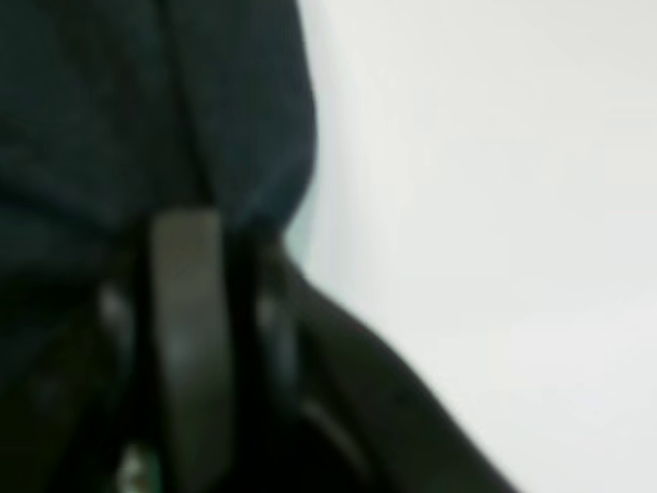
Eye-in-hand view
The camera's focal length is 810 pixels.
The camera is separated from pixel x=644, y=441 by 11.1 centimetres.
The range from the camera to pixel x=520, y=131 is 12.6 centimetres.
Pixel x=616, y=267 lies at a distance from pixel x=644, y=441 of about 2.4 centimetres.
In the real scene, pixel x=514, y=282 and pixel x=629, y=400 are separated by 2.2 centimetres, point to point.
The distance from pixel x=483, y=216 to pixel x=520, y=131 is 1.5 centimetres.
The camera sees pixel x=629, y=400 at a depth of 11.3 centimetres.
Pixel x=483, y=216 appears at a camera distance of 12.1 centimetres.
